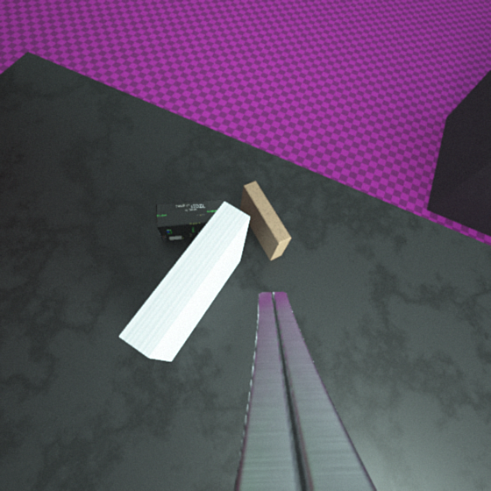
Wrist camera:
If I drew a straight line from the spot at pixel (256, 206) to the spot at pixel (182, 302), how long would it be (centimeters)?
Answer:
13.5 cm
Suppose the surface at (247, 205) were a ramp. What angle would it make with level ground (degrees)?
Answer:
90 deg
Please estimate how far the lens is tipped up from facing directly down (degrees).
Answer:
23 deg
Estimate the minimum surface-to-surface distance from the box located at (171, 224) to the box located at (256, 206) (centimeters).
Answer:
2.1 cm
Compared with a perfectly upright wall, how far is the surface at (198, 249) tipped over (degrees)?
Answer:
90 deg
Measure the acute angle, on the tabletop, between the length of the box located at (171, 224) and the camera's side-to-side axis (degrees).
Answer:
8 deg
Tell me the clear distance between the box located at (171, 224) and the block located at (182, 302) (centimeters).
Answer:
1.7 cm
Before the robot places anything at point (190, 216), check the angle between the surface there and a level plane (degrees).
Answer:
0 deg
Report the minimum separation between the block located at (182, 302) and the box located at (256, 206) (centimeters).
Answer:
3.0 cm
